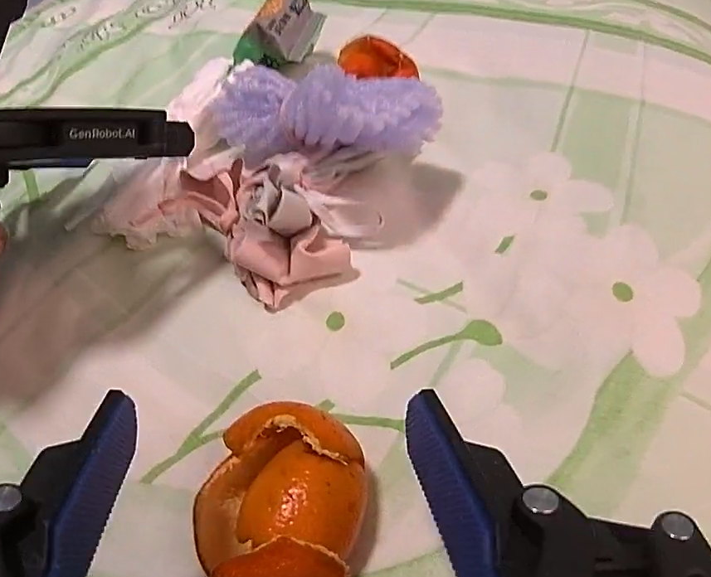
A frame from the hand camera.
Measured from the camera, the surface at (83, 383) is 18.2 cm away.
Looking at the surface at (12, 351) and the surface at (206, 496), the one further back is the surface at (12, 351).
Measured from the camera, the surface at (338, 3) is 41.5 cm away.
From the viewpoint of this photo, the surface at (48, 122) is 15.3 cm away.
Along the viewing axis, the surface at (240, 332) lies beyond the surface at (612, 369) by 3.6 cm.
